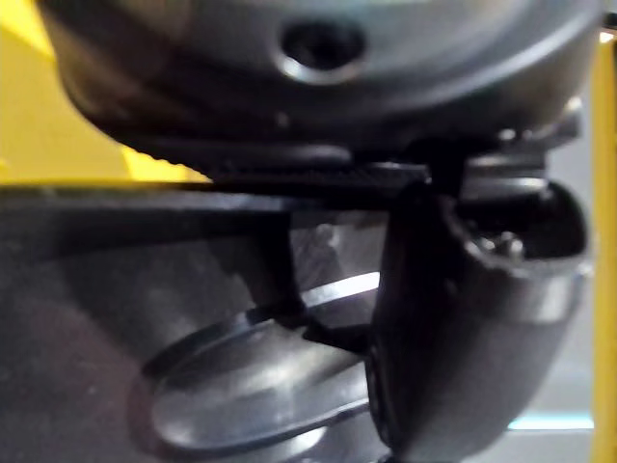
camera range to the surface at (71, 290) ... 6.8 cm
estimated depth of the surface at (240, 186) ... 6.9 cm
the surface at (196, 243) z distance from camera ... 7.7 cm
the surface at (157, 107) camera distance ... 4.8 cm
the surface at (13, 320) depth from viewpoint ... 6.5 cm
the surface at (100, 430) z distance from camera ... 8.4 cm
